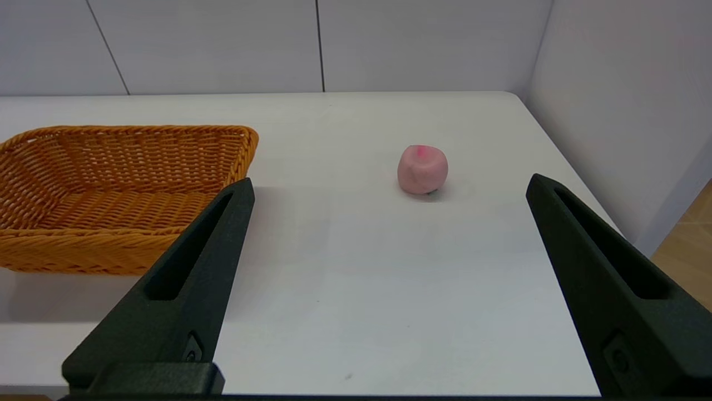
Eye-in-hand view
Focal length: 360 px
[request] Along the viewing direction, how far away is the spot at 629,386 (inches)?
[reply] 2.9in.
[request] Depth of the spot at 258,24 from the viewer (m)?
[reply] 0.602m.
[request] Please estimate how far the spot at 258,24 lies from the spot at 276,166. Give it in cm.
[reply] 28.5cm.
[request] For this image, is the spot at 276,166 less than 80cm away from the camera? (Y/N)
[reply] Y.
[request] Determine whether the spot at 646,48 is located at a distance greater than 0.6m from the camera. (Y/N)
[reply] N.
